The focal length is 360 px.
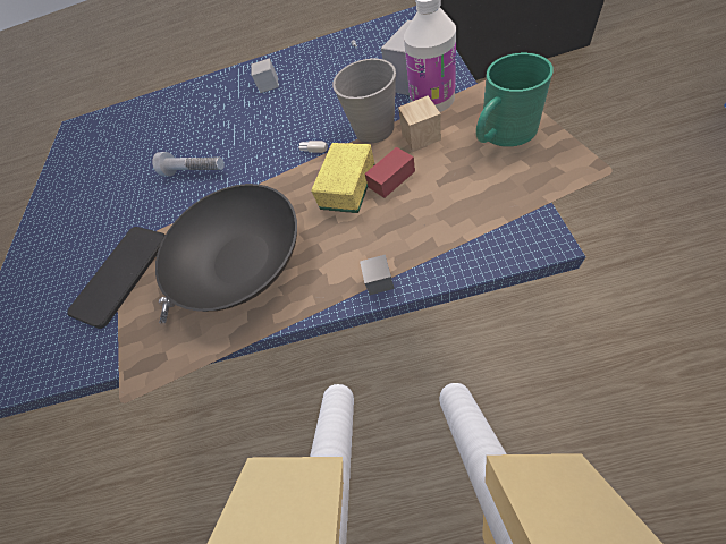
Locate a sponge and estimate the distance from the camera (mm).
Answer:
[343, 177], 465 mm

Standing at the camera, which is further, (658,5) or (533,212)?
(658,5)

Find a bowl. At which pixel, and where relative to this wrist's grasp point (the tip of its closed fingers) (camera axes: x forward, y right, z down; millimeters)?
(227, 247), offset (374, -197, -75)

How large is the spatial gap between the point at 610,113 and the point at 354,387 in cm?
159.6

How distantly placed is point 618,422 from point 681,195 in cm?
88.7

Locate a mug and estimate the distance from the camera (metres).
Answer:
(514, 105), 0.433 metres

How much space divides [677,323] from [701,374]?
0.156 metres

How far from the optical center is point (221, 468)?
1.173m

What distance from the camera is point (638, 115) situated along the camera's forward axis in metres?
1.541

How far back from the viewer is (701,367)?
1040mm

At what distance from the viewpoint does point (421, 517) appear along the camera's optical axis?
100.1 cm

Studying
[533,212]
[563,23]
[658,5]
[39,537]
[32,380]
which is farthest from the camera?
[658,5]

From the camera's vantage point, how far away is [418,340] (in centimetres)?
125.0

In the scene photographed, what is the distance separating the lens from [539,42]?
69.14 inches

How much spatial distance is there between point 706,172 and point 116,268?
6.132ft

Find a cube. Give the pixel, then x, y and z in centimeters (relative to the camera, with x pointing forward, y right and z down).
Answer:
(377,274), at (39.4, 1.6, 0.3)

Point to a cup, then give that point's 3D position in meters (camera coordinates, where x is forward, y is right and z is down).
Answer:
[369, 109], at (0.482, 0.008, -0.219)

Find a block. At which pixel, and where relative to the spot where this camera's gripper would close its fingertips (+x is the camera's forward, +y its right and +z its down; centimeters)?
[390, 172], offset (34.9, 2.5, -17.1)

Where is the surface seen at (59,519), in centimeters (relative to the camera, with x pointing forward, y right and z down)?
(119.8, -101.2, 82.7)

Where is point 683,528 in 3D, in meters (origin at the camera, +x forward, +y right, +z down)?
(0.882, 0.787, 0.631)

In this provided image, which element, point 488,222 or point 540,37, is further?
point 540,37

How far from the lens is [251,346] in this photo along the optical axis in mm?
424

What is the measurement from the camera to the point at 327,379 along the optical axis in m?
1.248
